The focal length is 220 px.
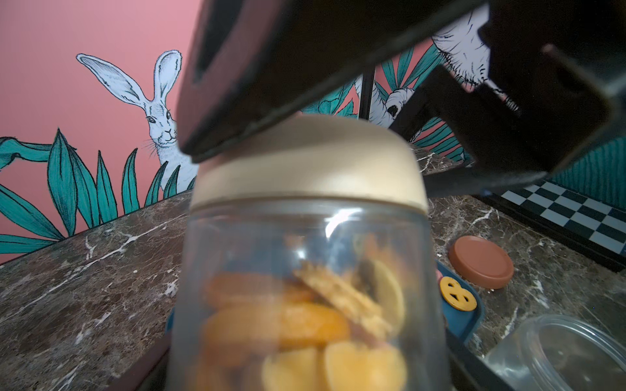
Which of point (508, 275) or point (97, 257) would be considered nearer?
point (508, 275)

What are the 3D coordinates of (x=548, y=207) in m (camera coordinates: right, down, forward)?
(0.459, 0.031, 0.416)

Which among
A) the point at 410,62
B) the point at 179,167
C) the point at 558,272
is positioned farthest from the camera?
the point at 410,62

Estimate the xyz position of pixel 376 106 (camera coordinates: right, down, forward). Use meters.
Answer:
(0.264, -0.300, 0.842)

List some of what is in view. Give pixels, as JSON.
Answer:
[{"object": "lid", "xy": [305, 162]}]

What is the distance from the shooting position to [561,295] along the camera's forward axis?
32.1 centimetres

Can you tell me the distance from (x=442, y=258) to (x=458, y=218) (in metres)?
0.113

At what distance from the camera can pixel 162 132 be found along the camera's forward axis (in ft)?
1.680

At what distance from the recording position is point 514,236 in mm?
406

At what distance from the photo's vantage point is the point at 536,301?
31.6 cm

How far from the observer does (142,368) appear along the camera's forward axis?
0.061 meters

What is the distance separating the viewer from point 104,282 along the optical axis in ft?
1.217

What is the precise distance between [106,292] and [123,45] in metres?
0.420

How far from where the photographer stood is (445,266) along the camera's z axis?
0.367 m

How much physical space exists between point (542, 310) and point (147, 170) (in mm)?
768

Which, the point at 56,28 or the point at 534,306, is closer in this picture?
the point at 534,306

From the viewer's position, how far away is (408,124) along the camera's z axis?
10.6cm

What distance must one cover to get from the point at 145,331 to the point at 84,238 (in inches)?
11.17
